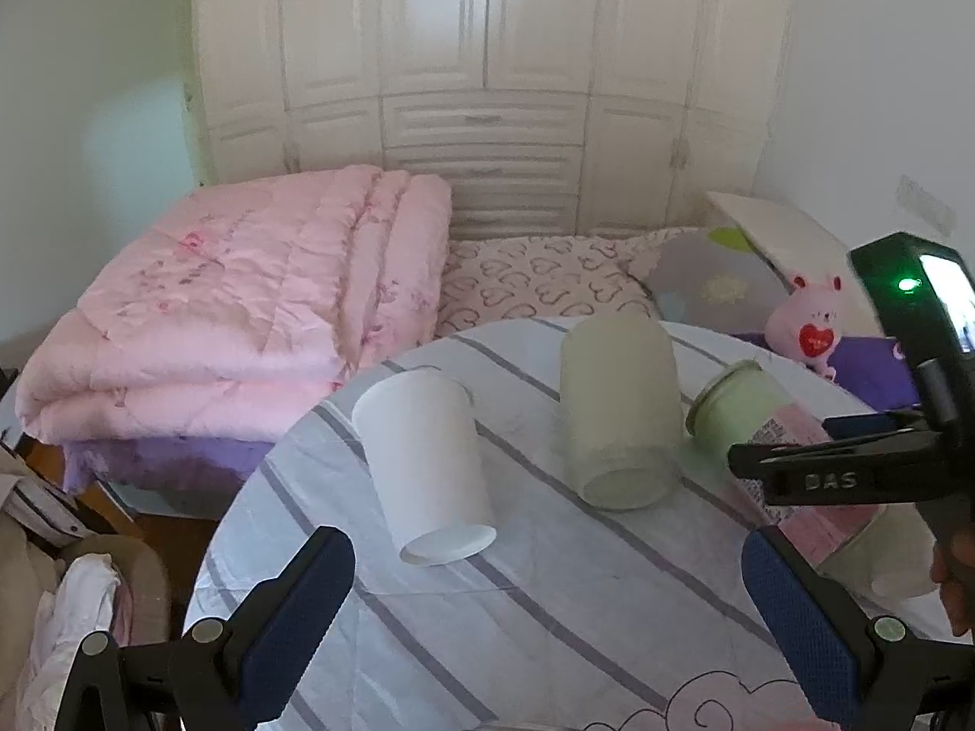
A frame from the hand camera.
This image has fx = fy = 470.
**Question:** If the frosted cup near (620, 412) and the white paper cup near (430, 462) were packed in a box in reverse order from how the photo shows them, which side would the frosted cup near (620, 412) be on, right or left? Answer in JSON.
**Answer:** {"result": "left"}

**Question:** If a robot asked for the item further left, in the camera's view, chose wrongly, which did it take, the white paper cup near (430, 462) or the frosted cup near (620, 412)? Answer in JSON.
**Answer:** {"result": "the frosted cup"}

